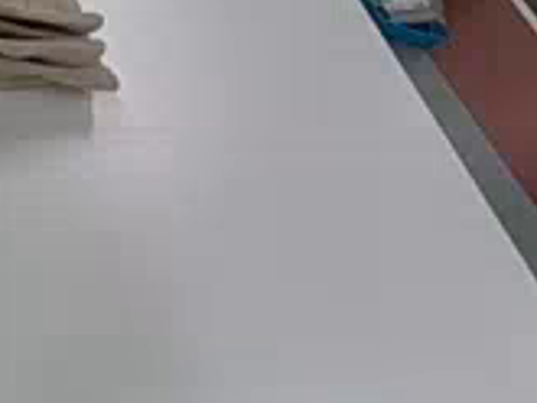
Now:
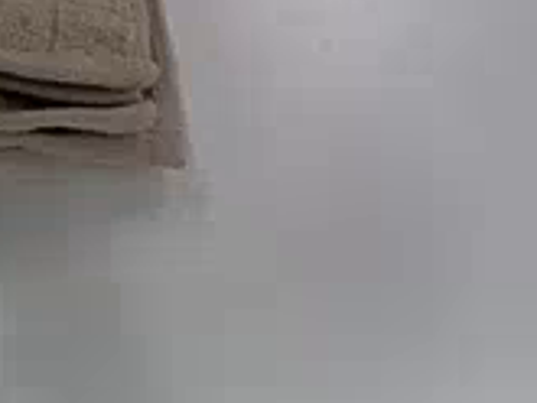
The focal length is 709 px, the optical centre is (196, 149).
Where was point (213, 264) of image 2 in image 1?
[142, 170]
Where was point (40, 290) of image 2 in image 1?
[30, 185]
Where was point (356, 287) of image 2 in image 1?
[235, 184]
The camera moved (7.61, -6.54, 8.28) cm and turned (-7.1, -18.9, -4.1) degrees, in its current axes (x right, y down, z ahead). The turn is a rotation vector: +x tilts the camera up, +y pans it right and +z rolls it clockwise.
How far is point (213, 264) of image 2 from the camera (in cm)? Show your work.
In image 1: (142, 170)
Lens distortion: small
With the camera's turn undone = (142, 170) rotated by (7.1, 18.9, 4.1) degrees = (382, 85)
Disparity in y = 85 - 264 = -179 px
Pixels from centre = 85 - 149 = -64 px
Depth = (focal length · move down - pixels from centre · move ahead) / disparity = (709 · (-6.54) - (-64) · 8.28) / (-179) = (-4636.86 - (-529.92)) / (-179) = -4106.94 / (-179) = 22.9 cm
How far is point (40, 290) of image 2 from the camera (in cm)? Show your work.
In image 1: (30, 185)
Lens distortion: small
With the camera's turn undone = (30, 185) rotated by (7.1, 18.9, 4.1) degrees = (268, 93)
Disparity in x = 268 - 40 = 228 px
Pixels from centre = 268 - 196 = 72 px
Depth = (focal length · move right - pixels from centre · move ahead) / disparity = (709 · 7.61 - 72 · 8.28) / 228 = (5395.49 - 596.16) / 228 = 4799.33 / 228 = 21.0 cm
